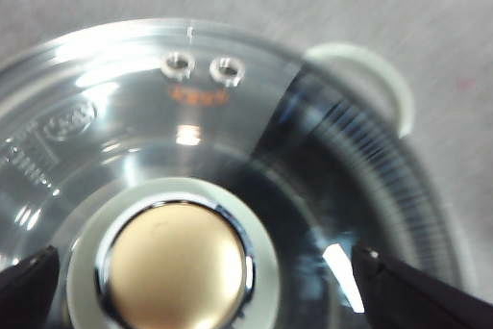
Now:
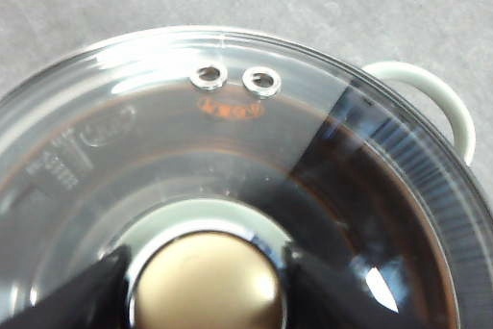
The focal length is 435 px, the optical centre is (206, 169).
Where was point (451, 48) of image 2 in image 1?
[389, 33]
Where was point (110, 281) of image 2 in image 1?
on the gripper
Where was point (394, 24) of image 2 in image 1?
[337, 13]
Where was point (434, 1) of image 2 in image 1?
out of view
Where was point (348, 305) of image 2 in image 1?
on the gripper
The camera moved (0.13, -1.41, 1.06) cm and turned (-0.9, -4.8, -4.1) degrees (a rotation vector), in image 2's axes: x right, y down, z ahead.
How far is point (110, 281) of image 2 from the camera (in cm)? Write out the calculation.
Same point in image 1: it moves with the camera, so can't triangulate
Estimated depth ~ 11.1 cm
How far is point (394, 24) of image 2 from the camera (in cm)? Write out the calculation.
Same point in image 1: (337, 13)
Lens distortion: small
With the camera's turn undone = (337, 13) rotated by (0.9, 4.8, 4.1) degrees = (390, 12)
Shift in y = 12 - 24 = -12 px
Pixels from centre = 12 - 169 = -157 px
Depth = (focal length * move down - pixels from centre * move ahead) / shift = (435 * (-1.41) - (-157) * 1.06) / (-12) = (-613.35 - (-166.42)) / (-12) = -446.93 / (-12) = 37.2 cm
